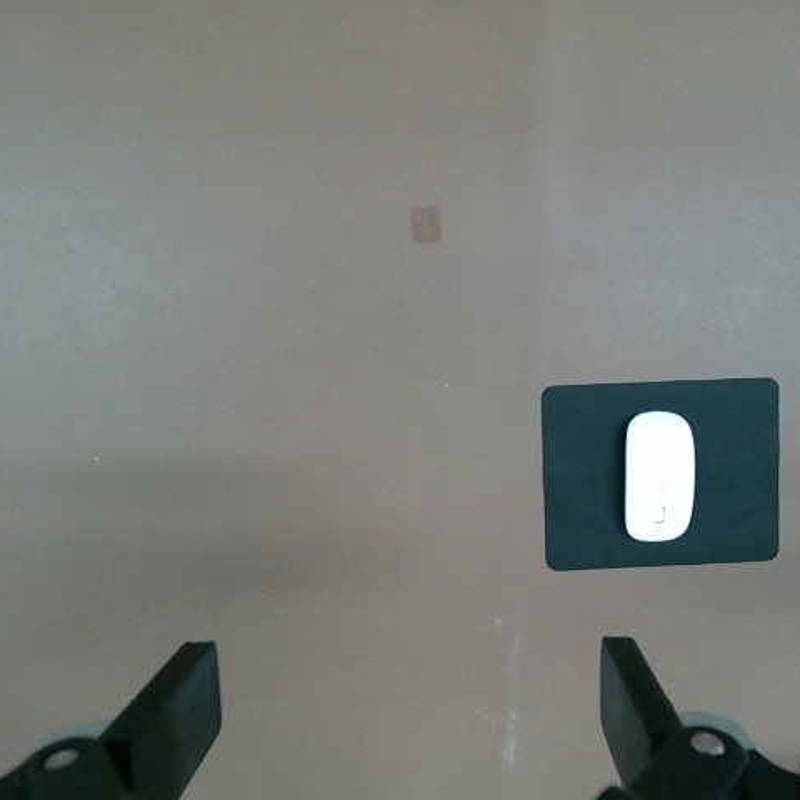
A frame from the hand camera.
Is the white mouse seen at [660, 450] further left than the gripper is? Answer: no
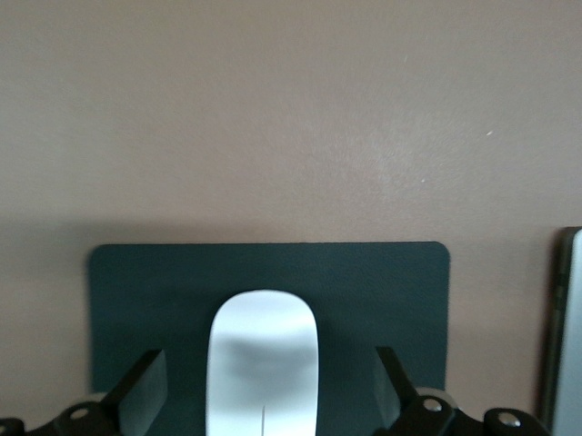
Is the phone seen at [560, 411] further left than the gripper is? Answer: no
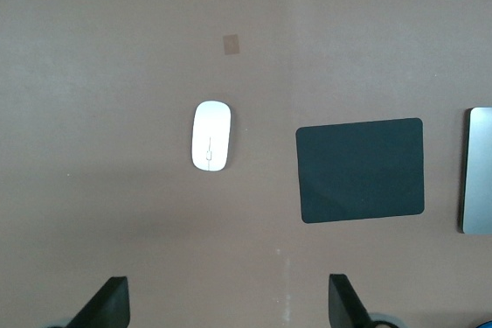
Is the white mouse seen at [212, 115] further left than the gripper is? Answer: yes
